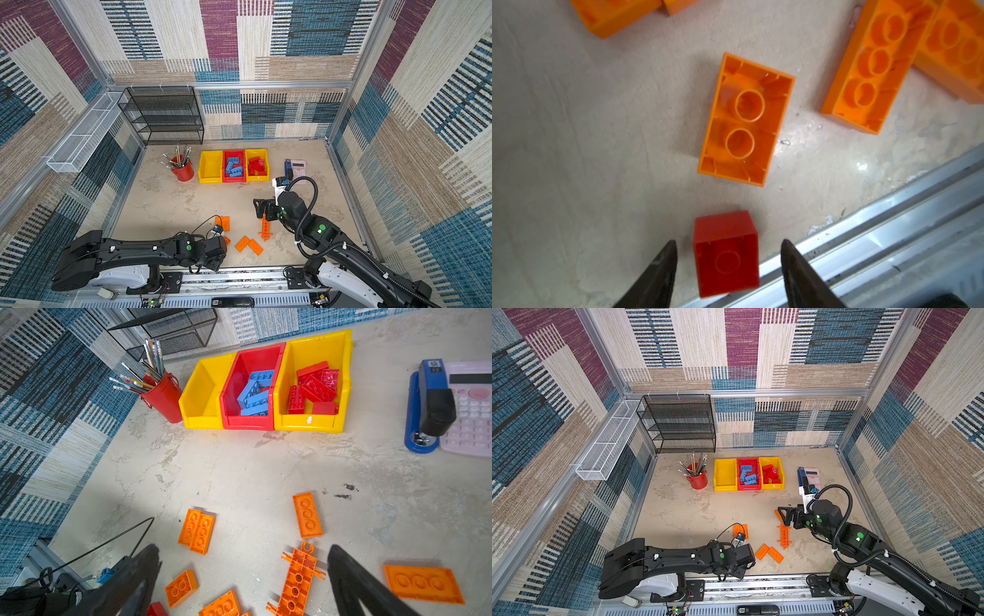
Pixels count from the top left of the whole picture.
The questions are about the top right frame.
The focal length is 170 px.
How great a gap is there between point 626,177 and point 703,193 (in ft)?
0.141

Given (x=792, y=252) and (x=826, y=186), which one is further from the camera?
(x=826, y=186)

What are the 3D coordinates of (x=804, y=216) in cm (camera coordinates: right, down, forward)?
(5.1, 4.3, 11.5)

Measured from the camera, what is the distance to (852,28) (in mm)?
96

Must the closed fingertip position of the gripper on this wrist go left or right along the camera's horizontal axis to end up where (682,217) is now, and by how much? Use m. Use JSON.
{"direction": "left", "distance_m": 0.027}

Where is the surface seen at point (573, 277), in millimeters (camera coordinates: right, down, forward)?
(-92, 72, 102)

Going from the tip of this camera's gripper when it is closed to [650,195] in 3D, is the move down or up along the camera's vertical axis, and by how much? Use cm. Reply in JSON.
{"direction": "up", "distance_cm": 2.6}

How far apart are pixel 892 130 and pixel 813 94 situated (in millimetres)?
61

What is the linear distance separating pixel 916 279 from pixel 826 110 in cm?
15.7

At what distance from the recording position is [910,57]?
0.089m

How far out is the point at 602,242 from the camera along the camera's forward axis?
0.329ft

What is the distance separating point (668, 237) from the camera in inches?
4.13

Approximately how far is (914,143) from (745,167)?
0.120 meters

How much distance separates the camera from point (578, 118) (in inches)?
3.41

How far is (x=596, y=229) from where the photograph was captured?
0.098 metres

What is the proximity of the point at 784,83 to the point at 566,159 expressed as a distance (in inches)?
4.48

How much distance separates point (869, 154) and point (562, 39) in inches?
7.10

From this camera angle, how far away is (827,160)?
0.358 feet

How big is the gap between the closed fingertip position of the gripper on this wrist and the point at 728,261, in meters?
0.007

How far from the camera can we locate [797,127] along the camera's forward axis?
102mm

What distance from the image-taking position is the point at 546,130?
0.086m

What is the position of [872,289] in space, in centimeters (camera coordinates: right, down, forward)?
(11.2, 10.2, 13.4)

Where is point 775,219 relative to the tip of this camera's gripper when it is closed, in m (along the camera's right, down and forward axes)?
(0.031, -0.007, 0.018)

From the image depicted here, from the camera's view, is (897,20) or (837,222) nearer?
(897,20)

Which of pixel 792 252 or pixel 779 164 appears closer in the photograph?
pixel 792 252
